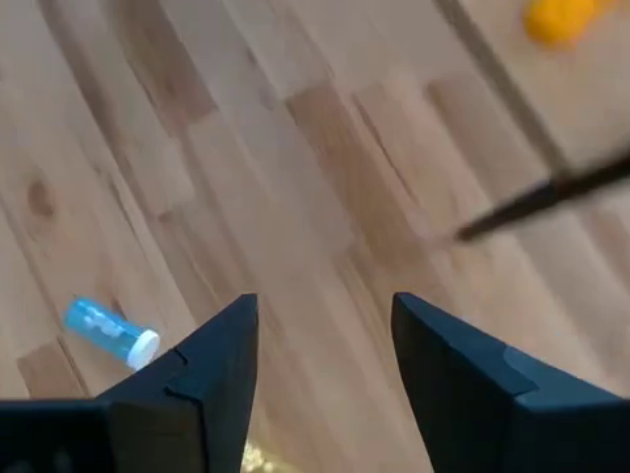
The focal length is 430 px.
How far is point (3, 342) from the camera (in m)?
0.309
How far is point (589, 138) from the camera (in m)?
0.296
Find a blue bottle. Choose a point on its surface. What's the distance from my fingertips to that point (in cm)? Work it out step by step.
Where the fingertips would meet: at (333, 310), depth: about 10.9 cm
Blue bottle: at (130, 340), depth: about 28.5 cm
Ahead = object depth - fingertip depth = 28.5 - 10.9 = 17.6 cm
Right of the fingertips: about -11.9 cm
Down from the fingertips: about 5.1 cm
Straight-line distance = sqrt(ahead^2 + right^2 + down^2) = sqrt(17.6^2 + (-11.9)^2 + 5.1^2) = 21.8 cm
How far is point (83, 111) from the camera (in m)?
0.326
